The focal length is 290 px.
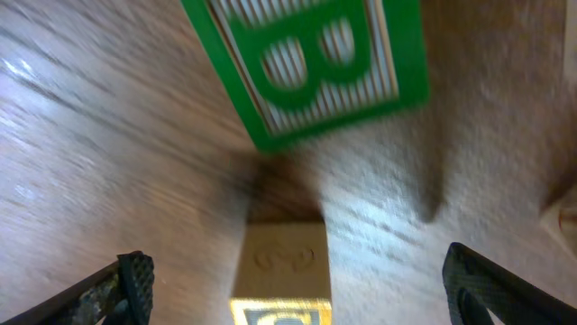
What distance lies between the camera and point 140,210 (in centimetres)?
10.6

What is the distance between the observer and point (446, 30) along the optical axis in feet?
0.219

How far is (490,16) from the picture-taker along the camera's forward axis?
65 mm

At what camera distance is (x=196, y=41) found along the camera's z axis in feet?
0.235

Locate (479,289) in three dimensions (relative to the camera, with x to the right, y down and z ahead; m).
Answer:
(0.049, 0.033, 0.075)

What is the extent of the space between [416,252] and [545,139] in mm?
55

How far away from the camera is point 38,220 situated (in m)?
0.112

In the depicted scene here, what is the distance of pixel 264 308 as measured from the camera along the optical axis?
3.24 inches

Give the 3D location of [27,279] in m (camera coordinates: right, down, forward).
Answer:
(-0.122, 0.054, 0.135)

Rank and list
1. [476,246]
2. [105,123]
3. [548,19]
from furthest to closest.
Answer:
[476,246], [105,123], [548,19]

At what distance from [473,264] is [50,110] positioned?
0.418ft

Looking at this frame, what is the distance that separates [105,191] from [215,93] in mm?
57

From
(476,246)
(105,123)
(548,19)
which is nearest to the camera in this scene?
(548,19)

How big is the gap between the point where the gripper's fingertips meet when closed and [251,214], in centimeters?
2.2

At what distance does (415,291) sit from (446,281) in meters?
0.036

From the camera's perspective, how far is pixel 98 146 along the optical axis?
0.297 ft

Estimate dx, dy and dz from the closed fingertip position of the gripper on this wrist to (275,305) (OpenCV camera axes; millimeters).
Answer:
(-3, 6, -14)

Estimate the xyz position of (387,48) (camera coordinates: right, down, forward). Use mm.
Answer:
(14, -17, 42)

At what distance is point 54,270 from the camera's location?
5.13 inches

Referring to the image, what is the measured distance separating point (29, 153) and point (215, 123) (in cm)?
6.4

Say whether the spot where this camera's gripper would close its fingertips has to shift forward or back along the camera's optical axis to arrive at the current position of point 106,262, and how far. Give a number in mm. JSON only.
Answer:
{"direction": "forward", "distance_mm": 30}

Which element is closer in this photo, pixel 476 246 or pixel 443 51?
pixel 443 51

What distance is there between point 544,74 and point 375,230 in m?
0.065

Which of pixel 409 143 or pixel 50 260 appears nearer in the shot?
pixel 409 143

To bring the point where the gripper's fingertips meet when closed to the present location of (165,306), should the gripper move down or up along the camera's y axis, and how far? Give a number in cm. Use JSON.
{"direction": "down", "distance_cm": 3.6}

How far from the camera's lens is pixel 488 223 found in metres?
0.100

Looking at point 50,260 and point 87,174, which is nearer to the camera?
point 87,174
